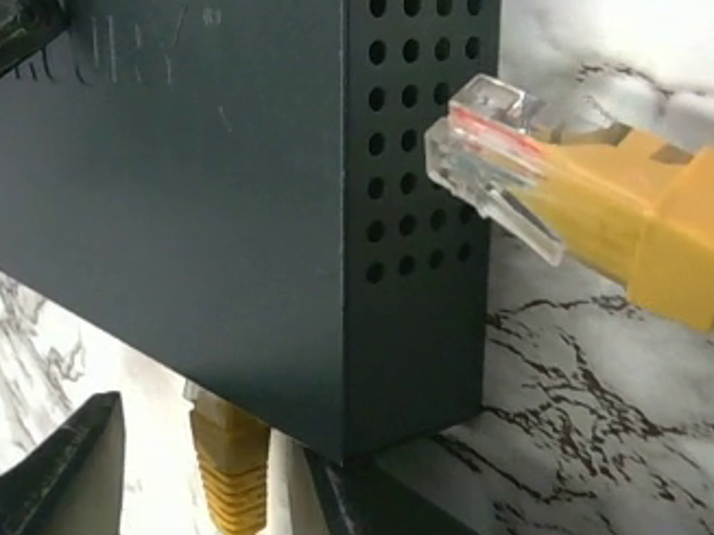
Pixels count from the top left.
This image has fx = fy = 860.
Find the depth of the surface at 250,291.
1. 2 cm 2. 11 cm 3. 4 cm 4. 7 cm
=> 2
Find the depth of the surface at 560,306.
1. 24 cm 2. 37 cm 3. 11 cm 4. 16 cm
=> 3
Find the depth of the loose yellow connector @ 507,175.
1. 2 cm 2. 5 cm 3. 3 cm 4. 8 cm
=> 4
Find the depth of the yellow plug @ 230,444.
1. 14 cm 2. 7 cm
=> 1
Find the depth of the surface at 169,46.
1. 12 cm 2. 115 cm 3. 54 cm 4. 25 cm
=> 1
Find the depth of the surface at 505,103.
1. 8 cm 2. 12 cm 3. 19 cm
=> 1
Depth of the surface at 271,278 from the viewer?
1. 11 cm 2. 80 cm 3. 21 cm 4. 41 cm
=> 1
